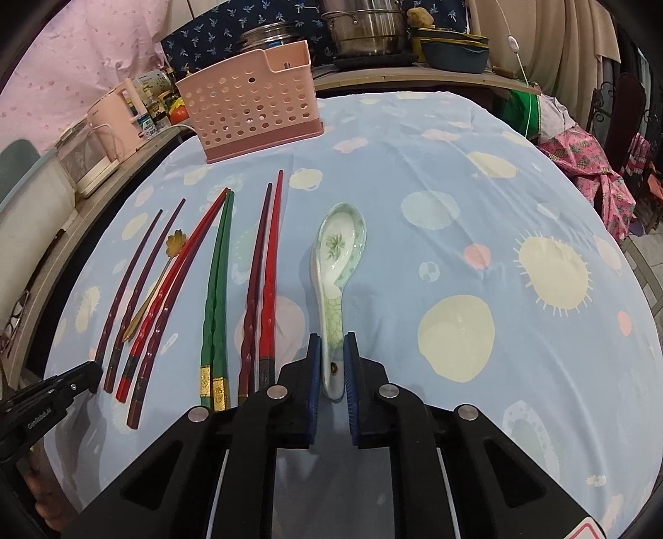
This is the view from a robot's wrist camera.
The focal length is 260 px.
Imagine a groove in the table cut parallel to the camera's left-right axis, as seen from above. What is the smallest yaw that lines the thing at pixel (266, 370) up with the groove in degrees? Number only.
89
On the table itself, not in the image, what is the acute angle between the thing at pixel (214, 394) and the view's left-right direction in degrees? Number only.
79
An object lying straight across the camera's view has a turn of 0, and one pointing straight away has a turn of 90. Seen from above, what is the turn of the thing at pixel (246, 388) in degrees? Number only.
89
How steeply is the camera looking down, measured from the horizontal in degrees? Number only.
50
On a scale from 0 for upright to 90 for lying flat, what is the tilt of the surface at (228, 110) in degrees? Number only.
0
